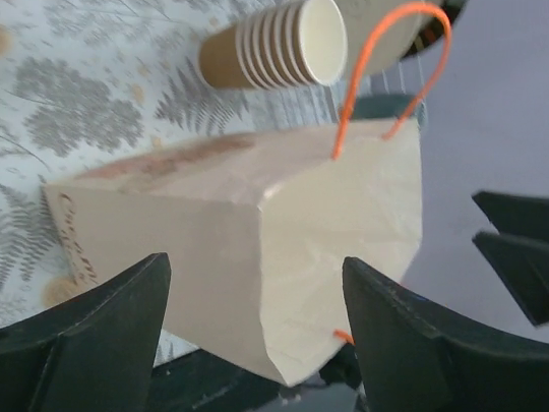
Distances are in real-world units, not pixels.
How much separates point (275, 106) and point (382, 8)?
195 millimetres

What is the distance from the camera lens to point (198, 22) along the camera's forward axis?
0.492 m

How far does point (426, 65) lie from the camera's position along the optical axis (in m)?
0.816

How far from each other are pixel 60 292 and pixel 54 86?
0.650ft

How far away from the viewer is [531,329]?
734 millimetres

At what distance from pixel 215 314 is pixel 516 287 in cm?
23.4

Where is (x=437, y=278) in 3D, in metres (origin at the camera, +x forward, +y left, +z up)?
(0.828, -0.335, -0.149)

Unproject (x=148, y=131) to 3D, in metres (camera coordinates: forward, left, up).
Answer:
(0.447, 0.142, 0.084)

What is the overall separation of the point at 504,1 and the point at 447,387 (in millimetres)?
857

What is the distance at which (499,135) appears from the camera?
0.743 m

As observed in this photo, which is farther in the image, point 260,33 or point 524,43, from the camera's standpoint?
point 524,43

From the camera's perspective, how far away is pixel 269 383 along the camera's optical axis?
0.650 m

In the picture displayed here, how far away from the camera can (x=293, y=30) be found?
379 millimetres

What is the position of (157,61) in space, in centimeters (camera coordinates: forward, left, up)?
(45.0, 13.3, 16.4)

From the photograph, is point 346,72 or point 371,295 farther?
point 346,72

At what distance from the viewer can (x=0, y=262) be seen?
34.0 cm

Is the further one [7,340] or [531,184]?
[531,184]

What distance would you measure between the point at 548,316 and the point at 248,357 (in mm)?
233

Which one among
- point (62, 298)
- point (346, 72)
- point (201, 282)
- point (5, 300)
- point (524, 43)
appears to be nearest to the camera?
point (201, 282)

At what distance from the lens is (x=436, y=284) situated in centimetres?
83.0

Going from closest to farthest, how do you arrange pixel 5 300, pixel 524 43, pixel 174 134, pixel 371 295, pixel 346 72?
pixel 371 295 < pixel 5 300 < pixel 174 134 < pixel 346 72 < pixel 524 43

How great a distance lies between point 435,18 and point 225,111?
362 millimetres

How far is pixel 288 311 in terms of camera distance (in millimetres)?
225
